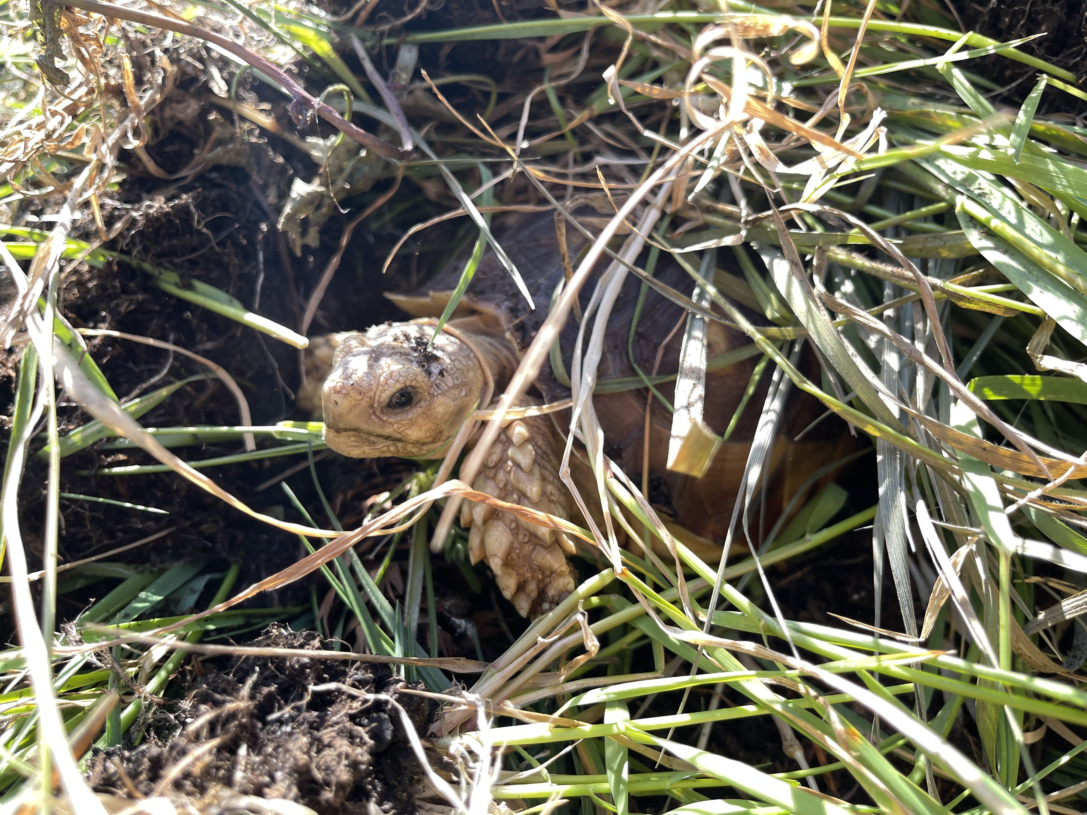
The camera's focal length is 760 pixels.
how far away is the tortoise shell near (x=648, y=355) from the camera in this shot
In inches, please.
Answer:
About 5.5 in
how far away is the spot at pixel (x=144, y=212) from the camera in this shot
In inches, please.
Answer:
About 5.3 in
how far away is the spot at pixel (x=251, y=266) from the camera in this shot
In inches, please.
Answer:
About 5.7 in
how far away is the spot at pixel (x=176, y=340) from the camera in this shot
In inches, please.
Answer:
About 5.5 in
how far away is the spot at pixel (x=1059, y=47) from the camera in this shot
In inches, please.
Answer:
About 5.1 in
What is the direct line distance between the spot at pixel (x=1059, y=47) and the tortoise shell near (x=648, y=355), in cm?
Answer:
About 8.7 cm
